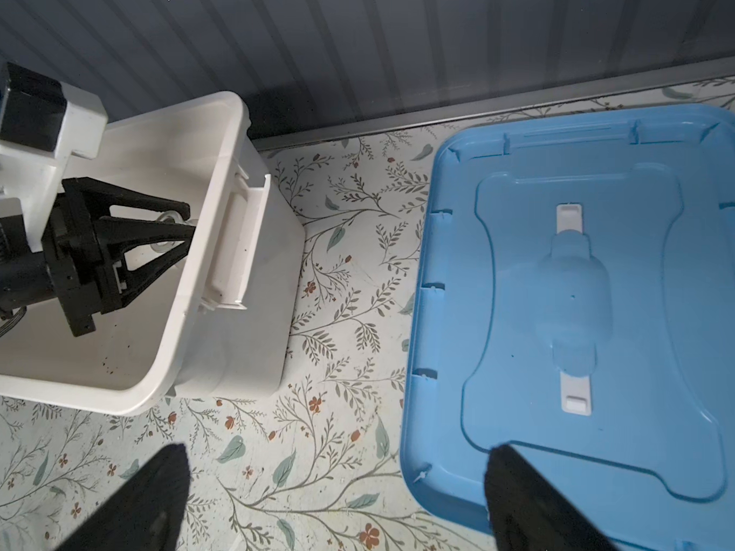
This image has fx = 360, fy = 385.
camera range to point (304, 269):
41 cm
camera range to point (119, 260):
24 cm
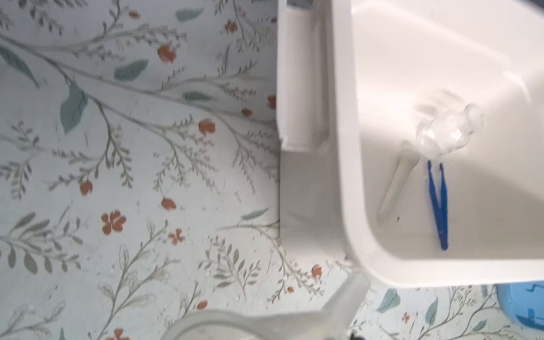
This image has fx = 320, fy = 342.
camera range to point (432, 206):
37 cm
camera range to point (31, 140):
28 cm
